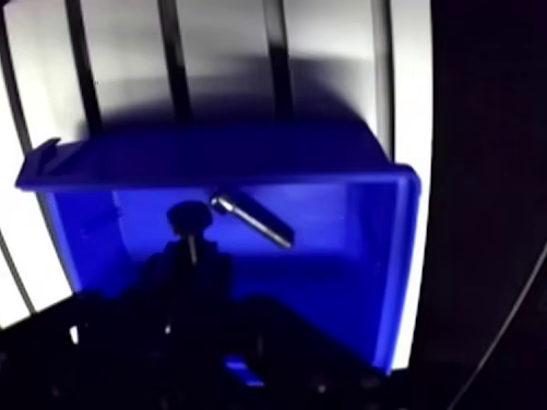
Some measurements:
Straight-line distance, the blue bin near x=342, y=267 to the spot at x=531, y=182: 123.4 cm.
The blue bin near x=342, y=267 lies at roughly 23.2 cm from the camera.
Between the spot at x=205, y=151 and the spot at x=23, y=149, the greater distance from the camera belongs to the spot at x=23, y=149.
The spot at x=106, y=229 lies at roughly 22.1 cm from the camera.
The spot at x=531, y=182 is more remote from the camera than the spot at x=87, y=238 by 95.8 cm.
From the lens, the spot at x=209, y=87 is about 19.7 cm away.
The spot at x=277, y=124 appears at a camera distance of 19.5 cm.
